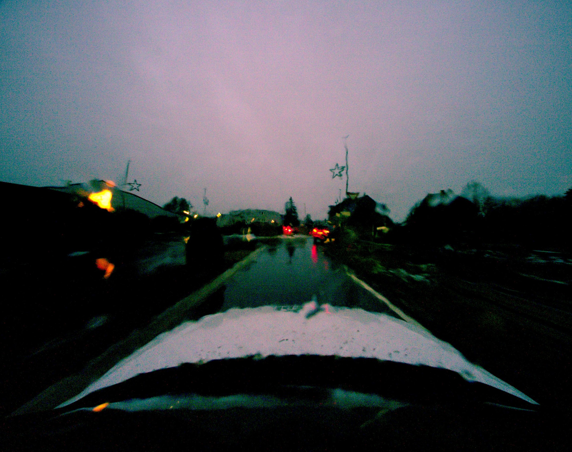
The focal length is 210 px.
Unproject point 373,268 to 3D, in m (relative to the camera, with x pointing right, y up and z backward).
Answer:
(2.89, -1.51, -7.43)

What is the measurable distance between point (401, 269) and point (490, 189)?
59.4ft

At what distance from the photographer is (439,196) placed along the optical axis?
52252mm

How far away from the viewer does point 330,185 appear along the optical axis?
14944 millimetres

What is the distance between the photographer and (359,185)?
14564 millimetres

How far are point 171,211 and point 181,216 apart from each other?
8.65 feet

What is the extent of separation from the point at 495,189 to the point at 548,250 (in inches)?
243

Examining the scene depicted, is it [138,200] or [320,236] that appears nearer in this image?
[320,236]

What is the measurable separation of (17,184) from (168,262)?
8644mm

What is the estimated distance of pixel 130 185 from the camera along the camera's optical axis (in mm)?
23302

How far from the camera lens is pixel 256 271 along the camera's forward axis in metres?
7.29

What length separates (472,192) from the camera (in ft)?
65.0

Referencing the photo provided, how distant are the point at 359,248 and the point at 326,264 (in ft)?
14.4

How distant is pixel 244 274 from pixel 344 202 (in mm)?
10065

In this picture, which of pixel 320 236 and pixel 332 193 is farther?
pixel 320 236

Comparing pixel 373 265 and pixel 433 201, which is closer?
pixel 373 265

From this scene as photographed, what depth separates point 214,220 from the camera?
24.4ft

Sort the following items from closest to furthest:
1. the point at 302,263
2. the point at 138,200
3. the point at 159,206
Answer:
the point at 302,263
the point at 138,200
the point at 159,206

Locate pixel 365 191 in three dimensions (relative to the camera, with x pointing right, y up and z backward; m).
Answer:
(5.13, 2.22, -14.50)

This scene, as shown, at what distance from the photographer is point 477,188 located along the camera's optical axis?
1976 centimetres

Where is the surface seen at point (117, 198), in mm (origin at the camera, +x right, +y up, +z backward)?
(-27522, 4062, -34046)

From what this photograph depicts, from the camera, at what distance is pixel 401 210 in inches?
1135

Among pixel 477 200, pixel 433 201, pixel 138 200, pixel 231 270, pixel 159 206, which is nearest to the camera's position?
pixel 231 270
